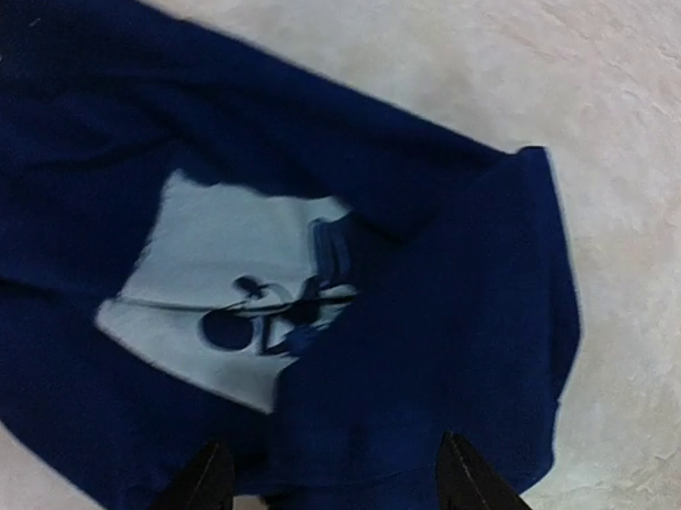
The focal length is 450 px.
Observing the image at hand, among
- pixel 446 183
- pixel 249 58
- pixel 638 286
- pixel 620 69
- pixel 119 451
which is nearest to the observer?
pixel 119 451

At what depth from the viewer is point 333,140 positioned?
232 mm

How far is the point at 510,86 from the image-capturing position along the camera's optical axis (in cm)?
26.9

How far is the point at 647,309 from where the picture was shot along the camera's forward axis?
0.266 m

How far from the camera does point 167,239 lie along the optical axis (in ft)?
0.719

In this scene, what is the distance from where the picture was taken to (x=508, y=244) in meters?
0.202

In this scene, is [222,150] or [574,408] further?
[574,408]

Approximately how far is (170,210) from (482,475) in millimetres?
200

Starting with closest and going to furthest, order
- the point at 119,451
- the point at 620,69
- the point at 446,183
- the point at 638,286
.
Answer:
the point at 119,451 < the point at 446,183 < the point at 638,286 < the point at 620,69

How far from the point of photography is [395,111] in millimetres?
235

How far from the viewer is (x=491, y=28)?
0.899 feet

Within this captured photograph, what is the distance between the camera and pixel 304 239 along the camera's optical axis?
0.766ft

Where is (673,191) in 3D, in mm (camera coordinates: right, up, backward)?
(266, 47, -284)

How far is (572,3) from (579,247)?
0.207m

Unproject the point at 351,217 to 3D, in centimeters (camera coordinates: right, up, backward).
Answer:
(0.6, 2.0, -23.9)

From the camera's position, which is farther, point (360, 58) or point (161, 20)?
point (360, 58)

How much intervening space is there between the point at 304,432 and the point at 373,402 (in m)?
0.035

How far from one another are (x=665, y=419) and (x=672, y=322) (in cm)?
7.4

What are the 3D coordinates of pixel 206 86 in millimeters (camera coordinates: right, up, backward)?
(-71, 88, -216)

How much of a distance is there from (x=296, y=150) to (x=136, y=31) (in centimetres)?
10.7

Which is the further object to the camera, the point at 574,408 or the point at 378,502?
the point at 574,408

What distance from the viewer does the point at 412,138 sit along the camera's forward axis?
23.6 centimetres
